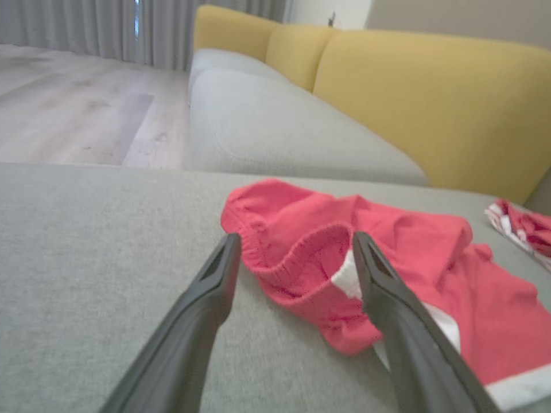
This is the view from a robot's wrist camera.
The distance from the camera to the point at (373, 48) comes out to 1069 mm.
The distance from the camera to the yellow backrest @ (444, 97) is 732 mm.
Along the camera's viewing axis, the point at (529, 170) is 684 mm out.
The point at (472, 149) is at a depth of 657 mm.
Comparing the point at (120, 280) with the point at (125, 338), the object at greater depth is the point at (120, 280).
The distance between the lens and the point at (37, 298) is 164 mm.
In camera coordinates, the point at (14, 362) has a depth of 134 mm.
